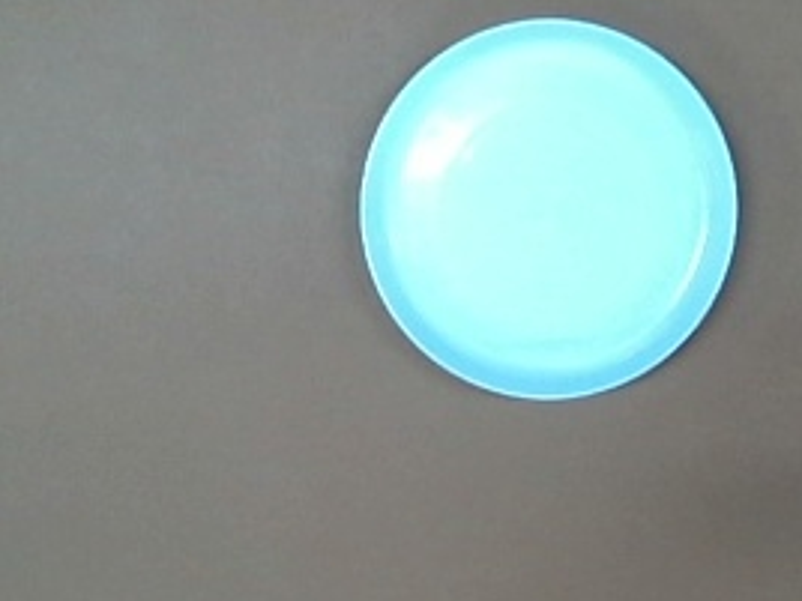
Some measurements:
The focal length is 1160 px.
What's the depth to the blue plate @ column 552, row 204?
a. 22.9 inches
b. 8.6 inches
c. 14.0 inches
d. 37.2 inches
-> a
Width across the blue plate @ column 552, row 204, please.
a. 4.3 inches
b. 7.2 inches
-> b
